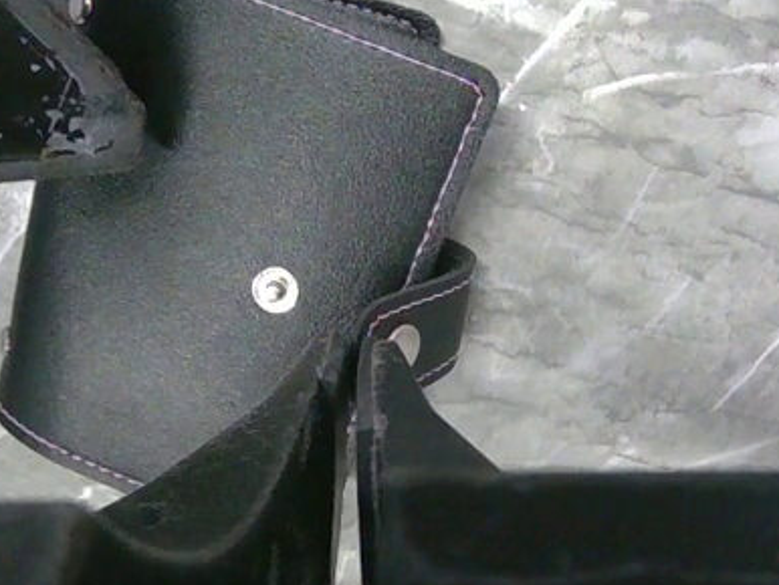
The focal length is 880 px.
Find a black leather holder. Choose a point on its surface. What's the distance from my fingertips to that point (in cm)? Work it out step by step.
Where the fingertips would meet: at (355, 361), depth ≈ 14.9 cm
Black leather holder: at (317, 113), depth ≈ 15.9 cm
Forward = object depth - fingertip depth = 15.9 - 14.9 = 1.0 cm
Right of the fingertips ≈ -0.7 cm
Down from the fingertips ≈ -4.4 cm
Distance = √(forward² + right² + down²) = √(1.0² + (-0.7)² + (-4.4)²) = 4.6 cm
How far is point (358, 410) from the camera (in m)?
0.109
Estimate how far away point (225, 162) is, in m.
0.163
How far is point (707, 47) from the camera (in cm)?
16.5
